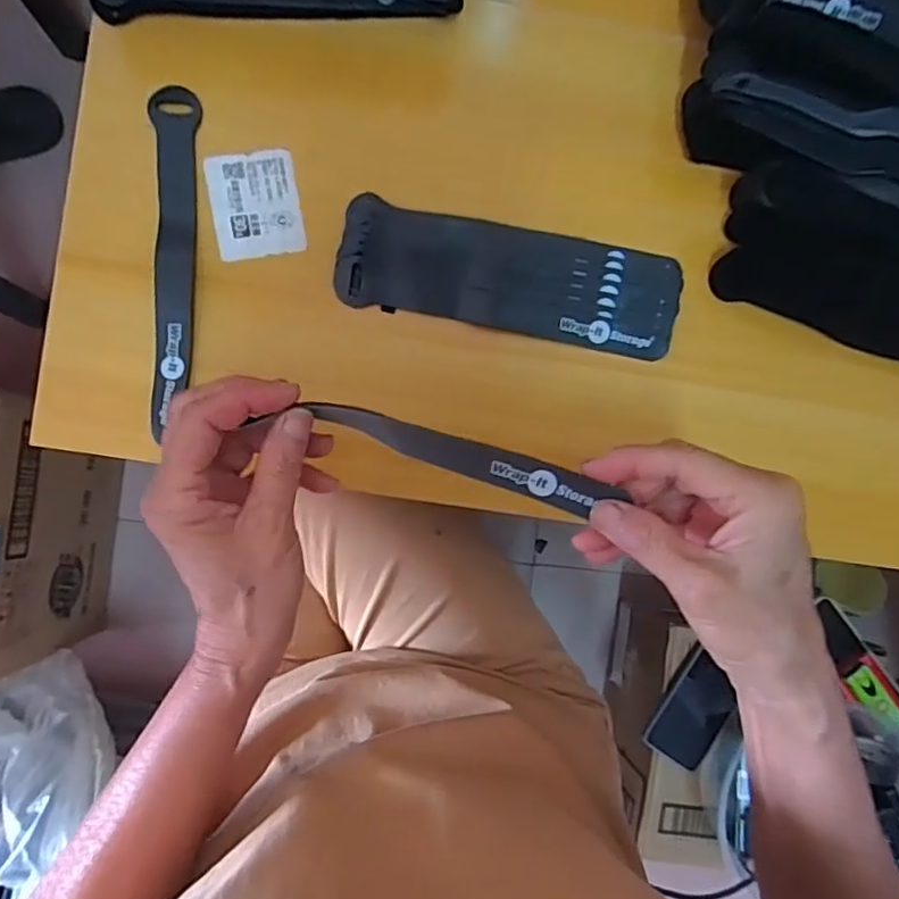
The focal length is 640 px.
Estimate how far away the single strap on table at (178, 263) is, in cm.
35.3
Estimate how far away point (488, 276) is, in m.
0.370
